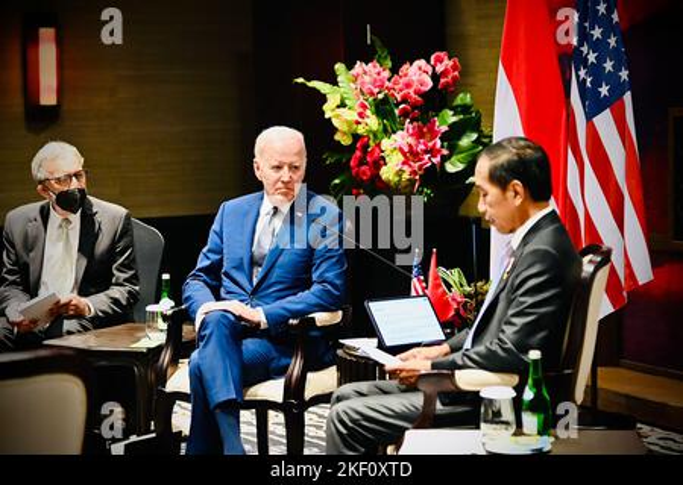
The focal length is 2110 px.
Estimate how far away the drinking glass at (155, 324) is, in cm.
888.3
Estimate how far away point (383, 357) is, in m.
7.133
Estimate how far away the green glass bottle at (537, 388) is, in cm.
632.8
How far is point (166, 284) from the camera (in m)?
9.211
